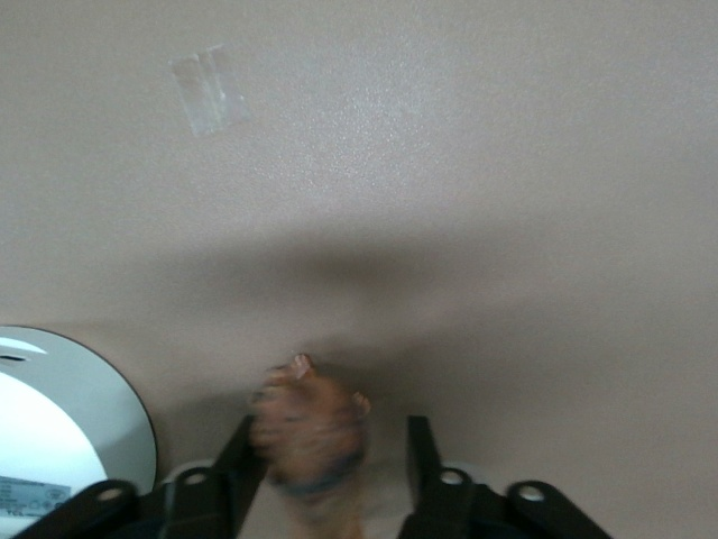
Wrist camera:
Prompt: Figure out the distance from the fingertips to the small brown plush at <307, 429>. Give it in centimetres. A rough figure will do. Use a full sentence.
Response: Right now, the small brown plush at <307, 429> is 4 centimeters from the gripper tips.

